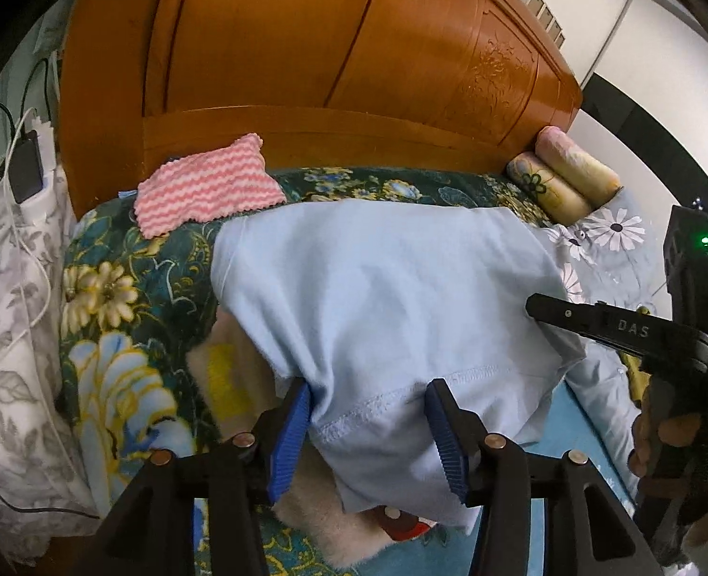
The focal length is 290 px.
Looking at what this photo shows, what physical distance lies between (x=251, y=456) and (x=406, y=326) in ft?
0.29

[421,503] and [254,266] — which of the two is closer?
[421,503]

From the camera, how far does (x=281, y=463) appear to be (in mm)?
69

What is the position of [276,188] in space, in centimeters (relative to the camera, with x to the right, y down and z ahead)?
(-11.7, -15.1, 41.3)

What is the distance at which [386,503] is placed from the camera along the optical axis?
0.09 m

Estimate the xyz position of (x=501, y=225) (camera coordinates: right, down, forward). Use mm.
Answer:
(127, -56, 227)

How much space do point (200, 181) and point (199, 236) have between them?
0.09 metres

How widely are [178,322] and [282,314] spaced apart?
18.7 cm

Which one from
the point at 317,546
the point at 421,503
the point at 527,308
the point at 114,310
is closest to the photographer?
the point at 421,503

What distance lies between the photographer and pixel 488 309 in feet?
0.56

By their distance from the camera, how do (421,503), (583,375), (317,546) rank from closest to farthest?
(421,503) → (317,546) → (583,375)

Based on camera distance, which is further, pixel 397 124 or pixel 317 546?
pixel 397 124

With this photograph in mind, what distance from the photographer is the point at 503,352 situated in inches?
6.10

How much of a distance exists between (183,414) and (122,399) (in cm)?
6.0

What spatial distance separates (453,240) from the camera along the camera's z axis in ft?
0.62

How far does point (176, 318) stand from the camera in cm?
24.2

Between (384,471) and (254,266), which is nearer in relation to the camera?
(384,471)

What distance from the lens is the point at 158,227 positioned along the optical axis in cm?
28.8

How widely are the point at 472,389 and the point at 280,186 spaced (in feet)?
1.35

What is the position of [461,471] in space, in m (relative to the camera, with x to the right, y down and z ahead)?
(0.029, 0.049, 0.064)

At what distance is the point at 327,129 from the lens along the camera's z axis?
465 millimetres

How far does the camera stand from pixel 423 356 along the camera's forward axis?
0.13m

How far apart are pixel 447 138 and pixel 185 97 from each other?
60.1 cm
